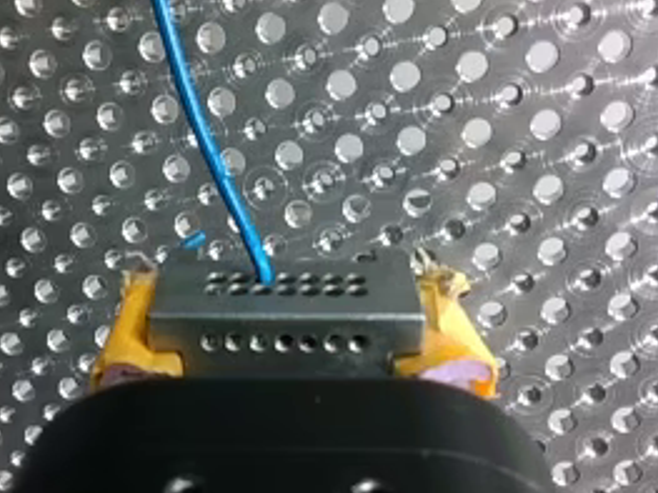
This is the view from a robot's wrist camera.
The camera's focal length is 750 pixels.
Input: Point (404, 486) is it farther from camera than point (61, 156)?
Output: No.
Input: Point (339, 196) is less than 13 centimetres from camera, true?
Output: No.
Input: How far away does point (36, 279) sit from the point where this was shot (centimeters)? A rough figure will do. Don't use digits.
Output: Twenty-eight centimetres.
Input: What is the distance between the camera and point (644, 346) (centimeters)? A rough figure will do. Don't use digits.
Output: Twenty-seven centimetres.
